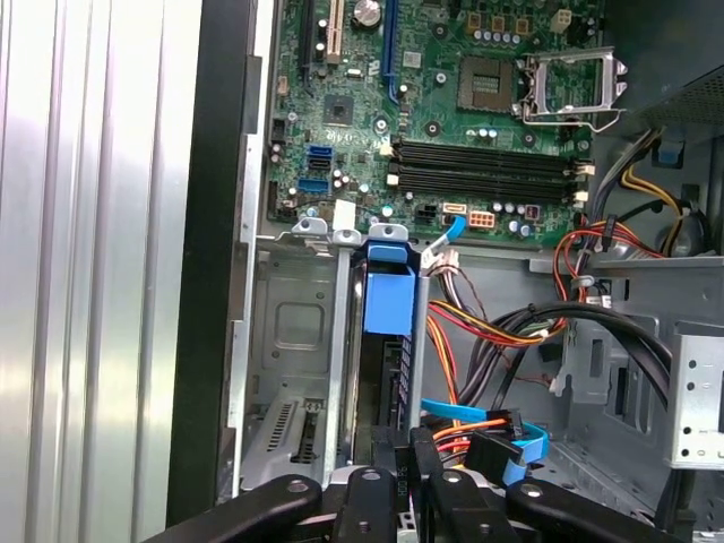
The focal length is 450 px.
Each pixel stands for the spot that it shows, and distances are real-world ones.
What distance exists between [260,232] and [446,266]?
0.476 feet

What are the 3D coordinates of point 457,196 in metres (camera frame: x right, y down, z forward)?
(0.074, -0.062, 0.346)

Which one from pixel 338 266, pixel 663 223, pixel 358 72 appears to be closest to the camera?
pixel 338 266

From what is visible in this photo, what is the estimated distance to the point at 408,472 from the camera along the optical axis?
139 millimetres

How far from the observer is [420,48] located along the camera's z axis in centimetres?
34.7

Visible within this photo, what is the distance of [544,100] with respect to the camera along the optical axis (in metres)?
0.34

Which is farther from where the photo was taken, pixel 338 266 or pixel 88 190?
pixel 88 190

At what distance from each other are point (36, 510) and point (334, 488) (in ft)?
1.21

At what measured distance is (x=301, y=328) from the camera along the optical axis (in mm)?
358

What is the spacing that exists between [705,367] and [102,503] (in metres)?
0.42

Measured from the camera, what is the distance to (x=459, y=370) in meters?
0.36

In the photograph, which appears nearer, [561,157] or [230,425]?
[230,425]

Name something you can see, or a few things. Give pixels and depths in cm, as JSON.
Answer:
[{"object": "disk", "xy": [387, 307], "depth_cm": 20.1}, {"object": "green motherboard", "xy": [453, 102], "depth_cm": 34.8}, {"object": "grey drive cage", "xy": [289, 328], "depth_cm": 35.8}]

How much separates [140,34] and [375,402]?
34.0cm

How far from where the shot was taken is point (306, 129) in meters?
0.34

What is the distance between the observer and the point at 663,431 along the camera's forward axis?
257 millimetres

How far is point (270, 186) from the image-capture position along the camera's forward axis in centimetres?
33.8

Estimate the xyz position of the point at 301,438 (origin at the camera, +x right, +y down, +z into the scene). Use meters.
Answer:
(-0.037, 0.098, 0.271)
